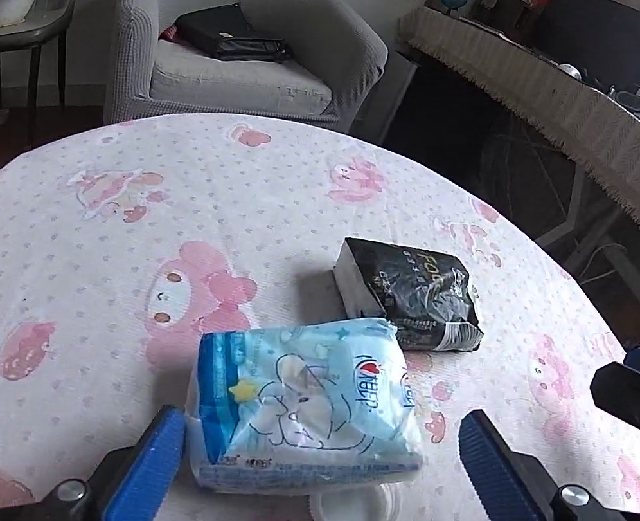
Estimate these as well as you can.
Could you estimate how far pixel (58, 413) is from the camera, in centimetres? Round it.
about 11 cm
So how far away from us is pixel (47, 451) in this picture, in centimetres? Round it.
about 9 cm
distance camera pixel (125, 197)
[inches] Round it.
about 8 in
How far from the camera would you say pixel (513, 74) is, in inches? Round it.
about 37 in
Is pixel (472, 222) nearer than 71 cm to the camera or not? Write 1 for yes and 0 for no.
1
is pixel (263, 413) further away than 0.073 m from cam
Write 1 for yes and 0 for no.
1
